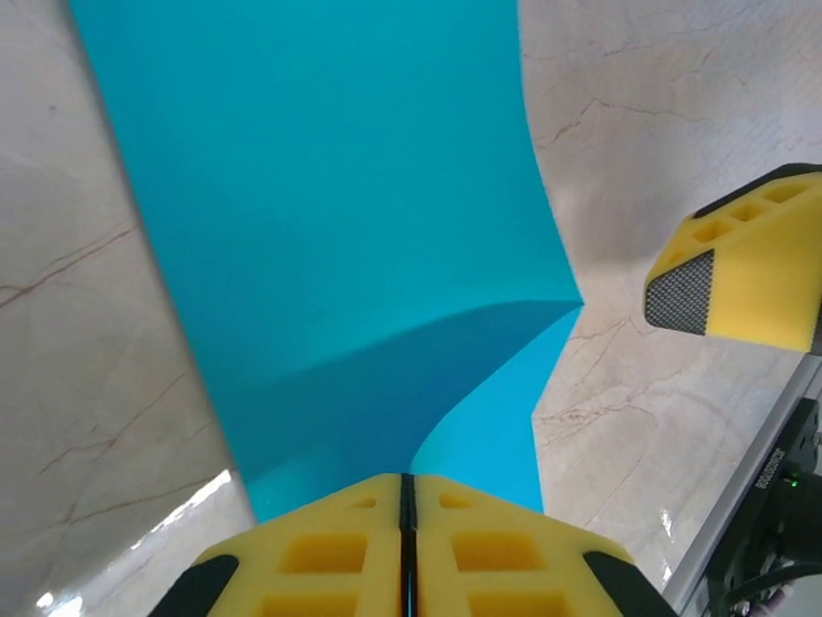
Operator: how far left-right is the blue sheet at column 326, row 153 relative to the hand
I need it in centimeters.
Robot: left: 1.7
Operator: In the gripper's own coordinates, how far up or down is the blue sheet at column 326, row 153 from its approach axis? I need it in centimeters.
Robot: up: 5.5
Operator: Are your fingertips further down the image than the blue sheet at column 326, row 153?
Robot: yes
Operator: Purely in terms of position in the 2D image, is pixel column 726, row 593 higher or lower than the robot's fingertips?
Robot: lower
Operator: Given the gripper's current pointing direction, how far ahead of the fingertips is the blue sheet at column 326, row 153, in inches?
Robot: 1.8
